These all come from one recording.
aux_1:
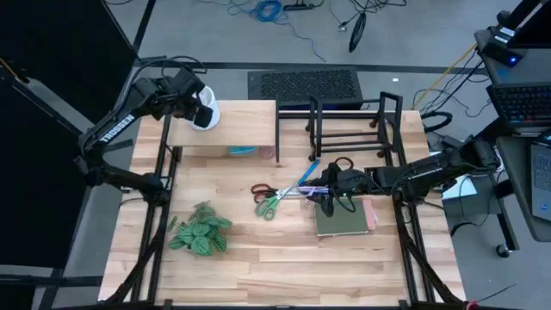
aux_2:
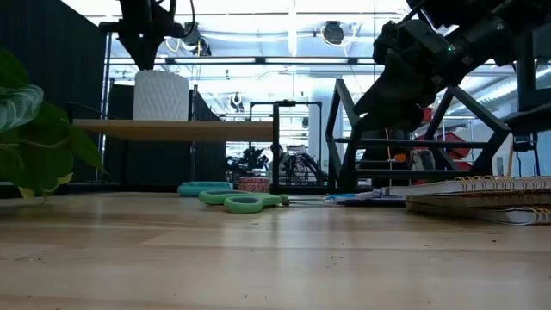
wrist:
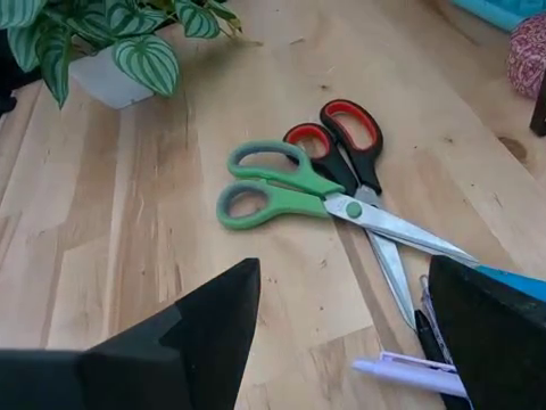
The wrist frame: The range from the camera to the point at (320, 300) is 8.9 inches.
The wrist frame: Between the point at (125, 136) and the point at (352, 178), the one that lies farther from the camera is the point at (125, 136).
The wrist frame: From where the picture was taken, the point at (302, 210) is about 10.2 inches away.
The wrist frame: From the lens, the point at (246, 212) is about 11.3 inches away.
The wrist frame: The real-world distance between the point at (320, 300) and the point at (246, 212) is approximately 3.7 inches.
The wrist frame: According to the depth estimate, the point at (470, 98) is 11.0 inches from the camera.
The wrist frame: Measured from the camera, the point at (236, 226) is 10.9 inches away.
